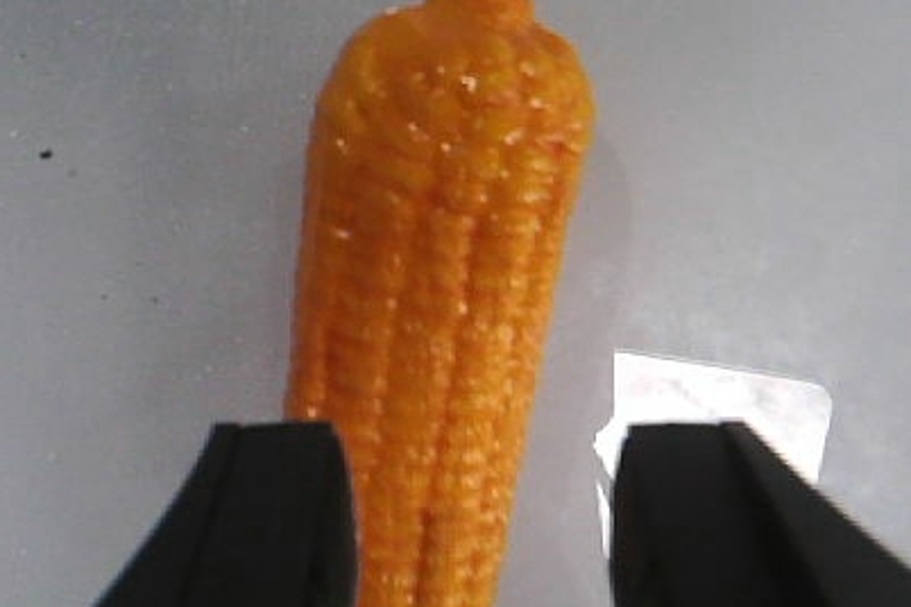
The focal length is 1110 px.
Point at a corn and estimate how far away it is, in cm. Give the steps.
Pixel: (454, 109)
Opposite edges: (294, 335), (534, 385)
Apparent span = sqrt((534 - 294)^2 + (385 - 335)^2) = 245 px
Real span ≈ 4.1 cm
Distance from the camera = focal length * real span / apparent span = 1110 * 4.1 / 245 = 18.6 cm
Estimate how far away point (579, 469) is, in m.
0.222
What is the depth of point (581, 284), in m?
0.218
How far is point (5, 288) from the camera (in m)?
0.224
